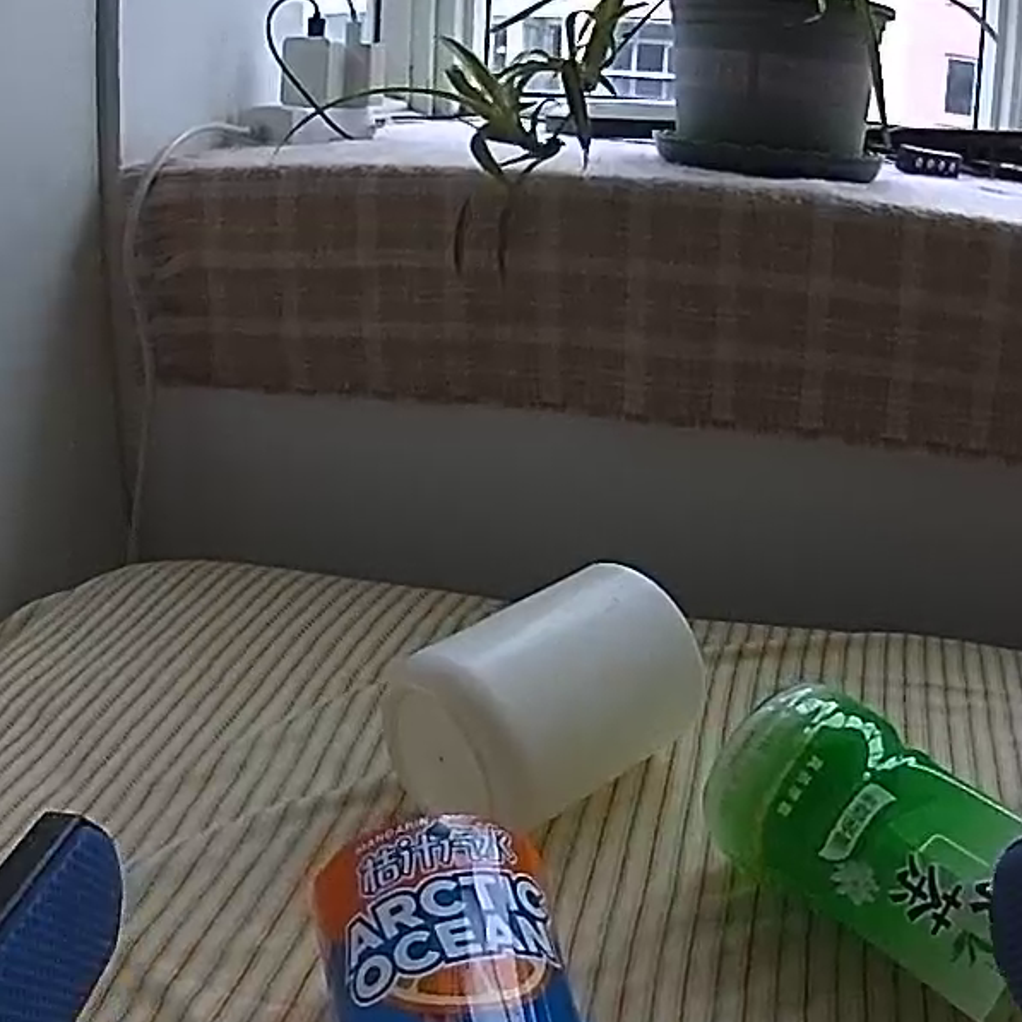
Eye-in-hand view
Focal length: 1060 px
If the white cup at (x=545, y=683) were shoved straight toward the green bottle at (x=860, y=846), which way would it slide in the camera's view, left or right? Right
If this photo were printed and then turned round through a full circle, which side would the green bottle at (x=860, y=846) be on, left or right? Right
